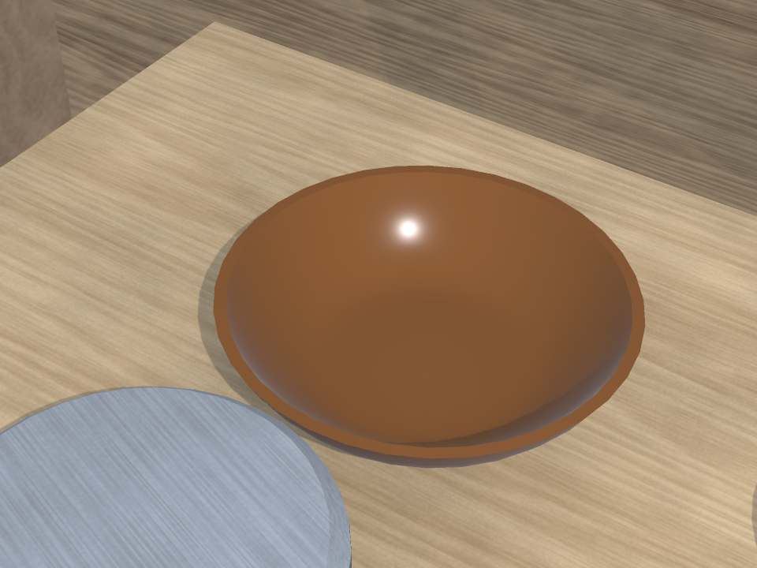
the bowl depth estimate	32.8 centimeters
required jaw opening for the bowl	10.2 centimeters
